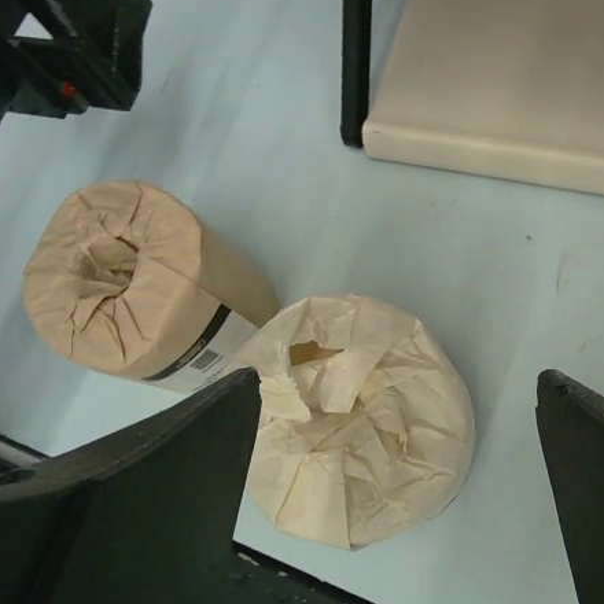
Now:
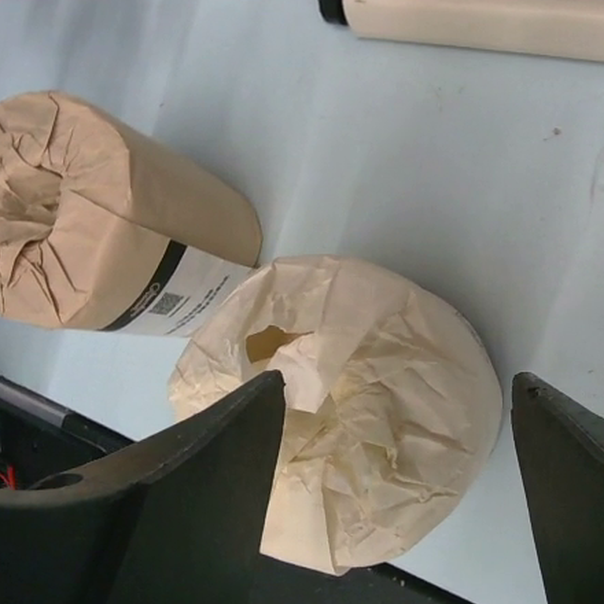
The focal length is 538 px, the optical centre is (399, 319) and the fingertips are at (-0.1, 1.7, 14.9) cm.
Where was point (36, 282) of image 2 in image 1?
[108, 330]
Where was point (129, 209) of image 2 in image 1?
[197, 274]
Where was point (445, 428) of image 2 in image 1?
[445, 423]
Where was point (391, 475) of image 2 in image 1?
[402, 457]
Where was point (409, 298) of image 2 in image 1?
[416, 325]
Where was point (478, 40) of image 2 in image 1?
[468, 167]
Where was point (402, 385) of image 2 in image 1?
[411, 389]
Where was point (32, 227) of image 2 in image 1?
[103, 286]
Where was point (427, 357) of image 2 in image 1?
[430, 368]
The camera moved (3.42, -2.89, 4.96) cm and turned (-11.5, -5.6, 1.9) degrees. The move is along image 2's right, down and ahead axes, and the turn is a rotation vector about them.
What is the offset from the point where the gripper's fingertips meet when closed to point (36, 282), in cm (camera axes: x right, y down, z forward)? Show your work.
In image 1: (108, 330)
Lens distortion: small
Without the rotation = (108, 330) rotated by (11.5, 5.6, -1.9) degrees = (168, 231)
Disparity in x = 168 - 36 = 132 px
Pixels from centre = 168 - 399 = -231 px
Depth = (focal length * move right - pixels from centre * move ahead) / disparity = (538 * 3.42 - (-231) * 4.96) / 132 = (1839.96 - (-1145.76)) / 132 = 2985.72 / 132 = 22.6 cm
Right of the camera: about -15.5 cm
Down from the camera: about -1.6 cm
From the fingertips = (right, down, depth) - fingertips = (-15.5, -1.6, 22.6) - (-0.1, 1.7, 14.9) = (-15.4, -3.3, 7.7) cm
Would the fingertips close on that exact spot? no
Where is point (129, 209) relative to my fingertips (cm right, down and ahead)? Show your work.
In image 1: (197, 274)
Lens distortion: small
Without the rotation = (197, 274) rotated by (11.5, 5.6, -1.9) degrees = (246, 171)
Disparity in x = 246 - 129 = 117 px
Pixels from centre = 246 - 399 = -153 px
Depth = (focal length * move right - pixels from centre * move ahead) / disparity = (538 * 3.42 - (-153) * 4.96) / 117 = (1839.96 - (-758.88)) / 117 = 2598.84 / 117 = 22.2 cm
Right of the camera: about -11.3 cm
Down from the camera: about -4.6 cm
From the fingertips = (right, down, depth) - fingertips = (-11.3, -4.6, 22.2) - (-0.1, 1.7, 14.9) = (-11.2, -6.3, 7.3) cm
Would the fingertips close on that exact spot? no
